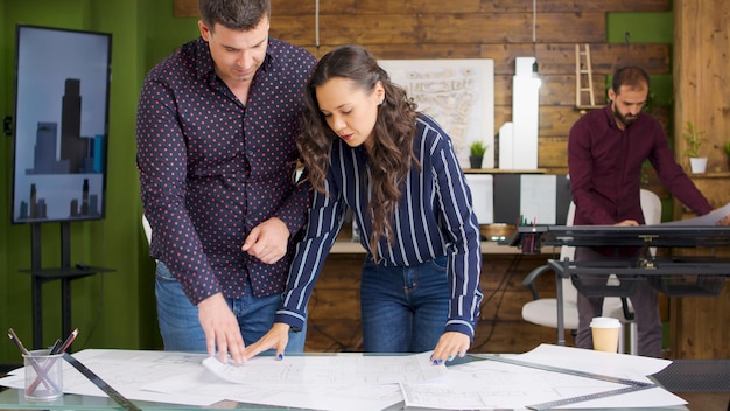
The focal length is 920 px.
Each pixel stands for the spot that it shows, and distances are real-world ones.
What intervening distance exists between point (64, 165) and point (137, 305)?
3.46ft

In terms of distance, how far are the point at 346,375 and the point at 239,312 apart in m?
0.43

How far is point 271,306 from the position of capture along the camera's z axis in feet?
6.98

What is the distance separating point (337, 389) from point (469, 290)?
0.45 m

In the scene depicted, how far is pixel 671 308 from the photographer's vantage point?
17.8ft

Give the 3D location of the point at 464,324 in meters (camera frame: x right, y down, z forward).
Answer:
(0.21, 0.25, 1.93)

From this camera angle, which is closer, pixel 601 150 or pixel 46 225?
pixel 601 150

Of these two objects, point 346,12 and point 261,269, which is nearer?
point 261,269

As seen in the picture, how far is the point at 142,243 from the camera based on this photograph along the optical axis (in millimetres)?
5465

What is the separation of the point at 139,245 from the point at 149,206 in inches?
141

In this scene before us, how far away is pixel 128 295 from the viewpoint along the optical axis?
538cm

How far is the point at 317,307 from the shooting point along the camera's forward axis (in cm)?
561

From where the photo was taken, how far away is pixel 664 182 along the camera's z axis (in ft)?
14.6

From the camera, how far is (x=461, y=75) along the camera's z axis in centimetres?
564

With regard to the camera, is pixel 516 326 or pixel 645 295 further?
pixel 516 326

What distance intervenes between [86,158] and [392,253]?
3.05m

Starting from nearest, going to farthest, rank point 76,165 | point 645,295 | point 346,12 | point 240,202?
1. point 240,202
2. point 645,295
3. point 76,165
4. point 346,12

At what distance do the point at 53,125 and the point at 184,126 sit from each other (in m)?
2.87

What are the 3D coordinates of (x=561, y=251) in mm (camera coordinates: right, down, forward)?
(1002, 235, 4699)

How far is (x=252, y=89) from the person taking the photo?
6.79 feet

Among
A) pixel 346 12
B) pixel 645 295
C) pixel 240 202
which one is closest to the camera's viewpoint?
pixel 240 202

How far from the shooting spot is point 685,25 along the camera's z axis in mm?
5301

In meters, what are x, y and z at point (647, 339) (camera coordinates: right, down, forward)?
(1.21, 0.57, 3.95)
